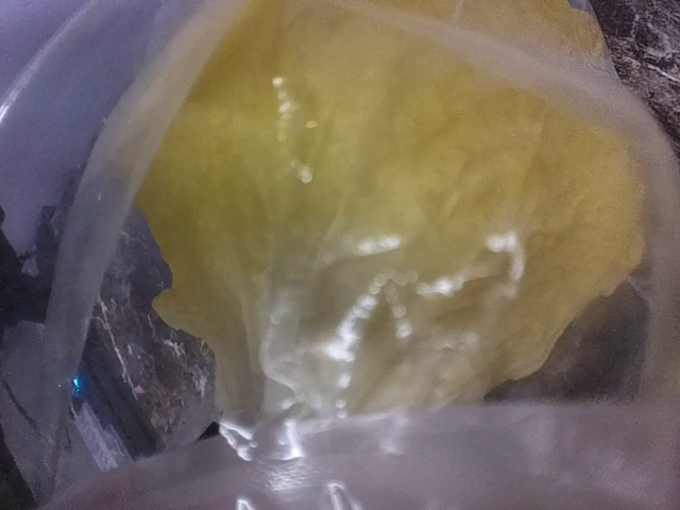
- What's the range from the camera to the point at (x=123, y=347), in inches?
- Around 12.9 inches.
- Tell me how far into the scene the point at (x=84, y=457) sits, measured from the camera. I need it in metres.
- Somewhere near 0.331 metres.
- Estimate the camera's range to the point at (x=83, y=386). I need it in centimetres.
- It's roughly 35.0 centimetres from the lens.
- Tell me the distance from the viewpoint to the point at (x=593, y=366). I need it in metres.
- It's 0.169 metres away.
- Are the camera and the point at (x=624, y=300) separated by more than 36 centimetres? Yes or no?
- No
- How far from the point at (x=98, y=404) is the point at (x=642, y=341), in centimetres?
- I'd say 49.8 centimetres.
